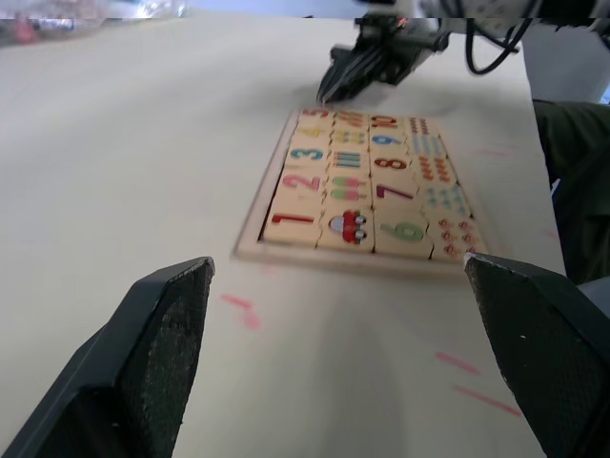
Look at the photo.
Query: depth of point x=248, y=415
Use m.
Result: 0.118 metres
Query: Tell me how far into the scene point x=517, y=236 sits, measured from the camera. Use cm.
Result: 20.2 centimetres
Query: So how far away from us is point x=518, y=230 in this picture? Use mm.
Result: 207 millimetres
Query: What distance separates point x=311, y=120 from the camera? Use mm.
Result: 313 millimetres
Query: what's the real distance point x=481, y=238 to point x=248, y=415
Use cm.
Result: 14.5 centimetres
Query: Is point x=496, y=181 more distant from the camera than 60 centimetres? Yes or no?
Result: no
